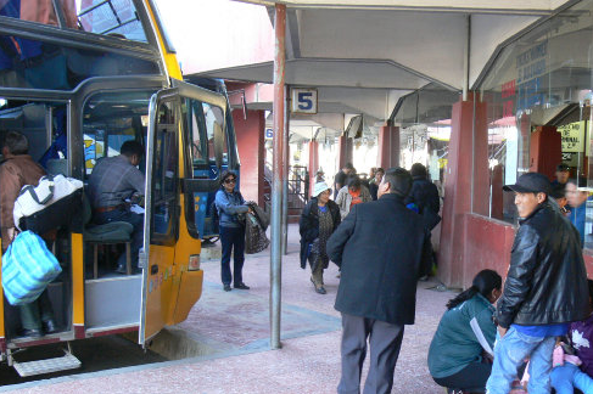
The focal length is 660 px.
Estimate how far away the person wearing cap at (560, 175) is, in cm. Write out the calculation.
Edge pixels: (564, 163), (560, 184)
True size: about 23.0 cm
Apparent size = sqrt((564 - 560)^2 + (184 - 163)^2) = 21 px
Distance = focal length * true size / apparent size = 660 * 23.0 / 21 = 722.9 cm
